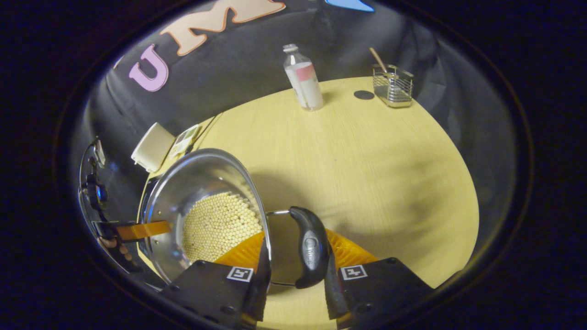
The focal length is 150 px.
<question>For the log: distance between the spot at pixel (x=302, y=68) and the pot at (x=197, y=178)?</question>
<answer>308 mm.</answer>
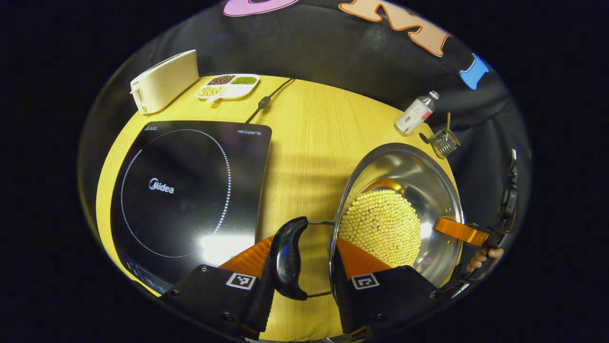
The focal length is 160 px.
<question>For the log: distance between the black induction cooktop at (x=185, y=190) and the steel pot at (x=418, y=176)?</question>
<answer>319 mm.</answer>
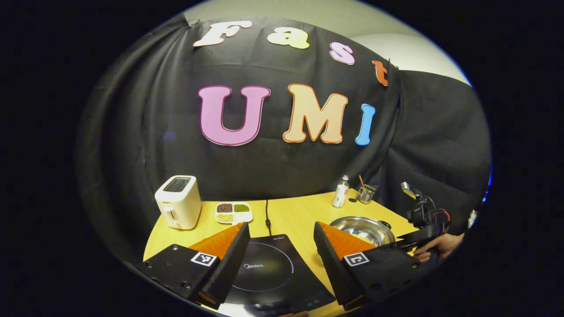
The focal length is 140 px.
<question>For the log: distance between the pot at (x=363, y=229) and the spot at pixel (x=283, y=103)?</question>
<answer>646 mm.</answer>
